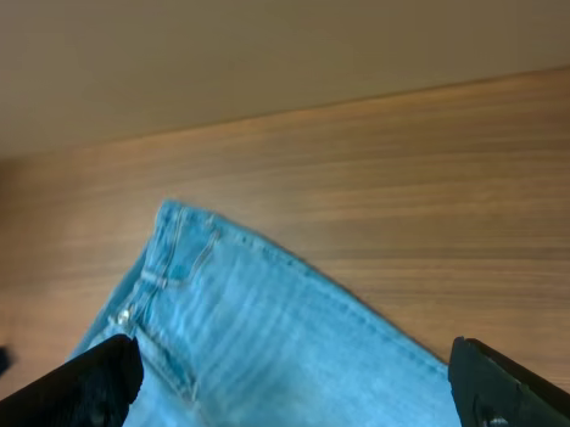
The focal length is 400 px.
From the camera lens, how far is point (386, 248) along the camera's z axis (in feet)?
1.52

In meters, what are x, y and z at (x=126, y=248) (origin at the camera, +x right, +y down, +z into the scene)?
(-0.245, 0.054, 0.616)

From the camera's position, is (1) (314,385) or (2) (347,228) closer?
(1) (314,385)

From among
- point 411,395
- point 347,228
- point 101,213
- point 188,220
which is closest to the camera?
point 411,395

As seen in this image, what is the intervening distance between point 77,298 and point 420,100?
0.58 metres

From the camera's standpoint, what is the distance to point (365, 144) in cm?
52.5

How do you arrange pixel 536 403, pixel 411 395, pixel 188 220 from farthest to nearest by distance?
pixel 188 220 → pixel 411 395 → pixel 536 403

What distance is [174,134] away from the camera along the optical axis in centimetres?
66.7

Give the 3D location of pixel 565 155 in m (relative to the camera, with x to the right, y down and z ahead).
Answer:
(0.312, -0.065, 0.427)

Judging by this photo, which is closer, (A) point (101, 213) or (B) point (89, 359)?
(B) point (89, 359)

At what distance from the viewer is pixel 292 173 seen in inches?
21.71

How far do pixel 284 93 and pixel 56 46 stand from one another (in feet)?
0.97

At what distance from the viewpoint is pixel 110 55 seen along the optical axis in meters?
0.51

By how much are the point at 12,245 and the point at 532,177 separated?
2.709ft

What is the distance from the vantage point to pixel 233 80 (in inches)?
21.13

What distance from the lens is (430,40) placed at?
44.1cm

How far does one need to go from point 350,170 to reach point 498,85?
213 mm

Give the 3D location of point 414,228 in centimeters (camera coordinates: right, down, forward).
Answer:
(15.3, 1.7, 46.1)

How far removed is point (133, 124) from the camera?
0.67 m

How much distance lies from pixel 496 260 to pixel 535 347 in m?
0.09

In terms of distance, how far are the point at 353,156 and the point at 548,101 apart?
238 mm

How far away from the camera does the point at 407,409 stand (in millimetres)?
397
